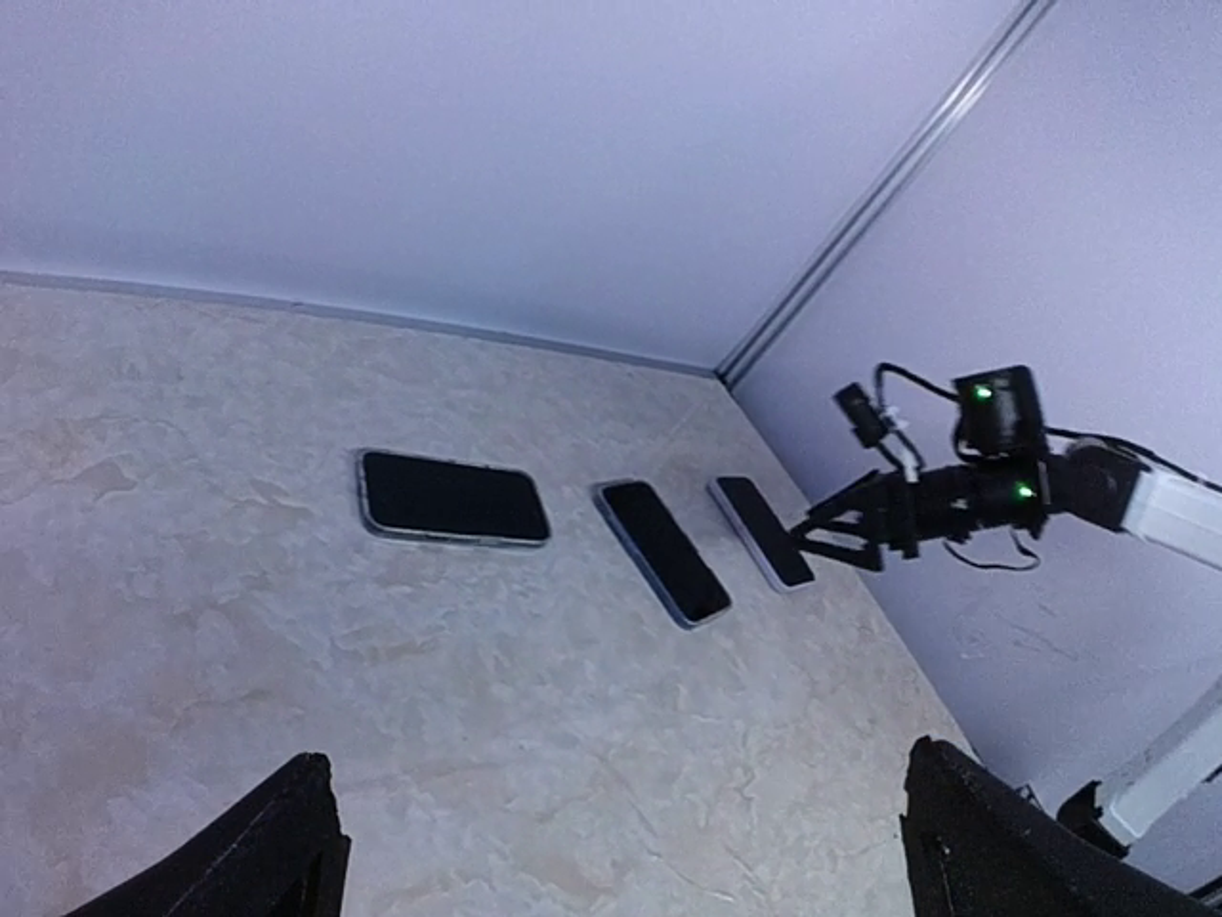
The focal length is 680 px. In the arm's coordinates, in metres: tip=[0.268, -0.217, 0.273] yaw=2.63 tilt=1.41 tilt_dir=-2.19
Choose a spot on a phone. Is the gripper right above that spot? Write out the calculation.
Phone: pixel (422, 497)
Spot straight below the gripper: below the image
Offset right in the image ≈ 0.000 m
Offset up in the image ≈ 0.317 m
Image right, in the arm's axes = (cos(yaw), sin(yaw)) = (cos(2.63), sin(2.63)) = (-0.872, 0.490)
Image up, in the arm's axes = (-sin(yaw), cos(yaw)) = (-0.490, -0.872)
Move = offset right × image right + offset up × image up = 0.000 × (-0.872, 0.490) + 0.317 × (-0.490, -0.872) = (-0.155, -0.276) m
Goal = tip + move = (0.268, -0.217) + (-0.155, -0.276) = (0.113, -0.493) m
Distance to move = √((-0.155)² + (-0.276)²) = 0.317 m
Lined up (within 0.02 m)? 0.317 ≥ 0.02, so no
